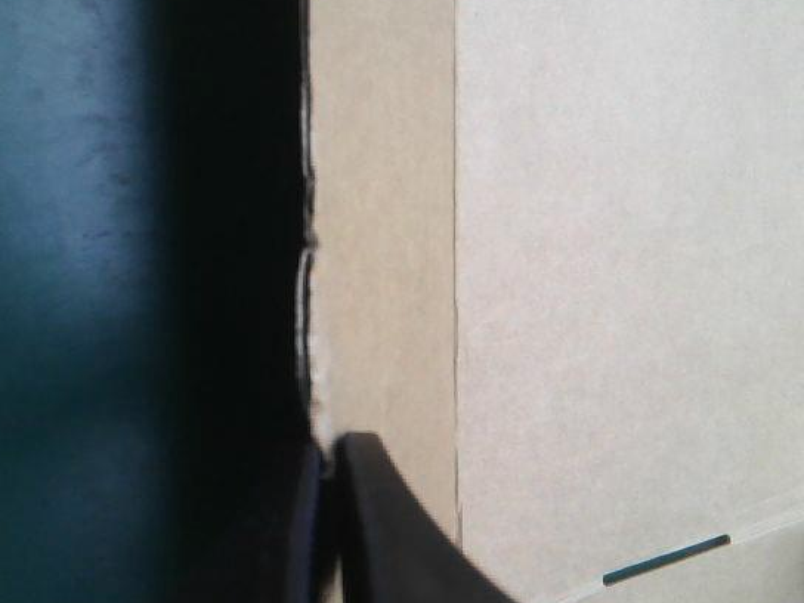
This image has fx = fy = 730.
- How far across, left or right, is the box at pixel <597, 274> from the jaws? Round it. Tell me briefly.
- Maybe 3 inches right.
- Would moving the gripper 2.4 inches in its pointing direction leave it still before the box at pixel <597, 274>?
- Yes.
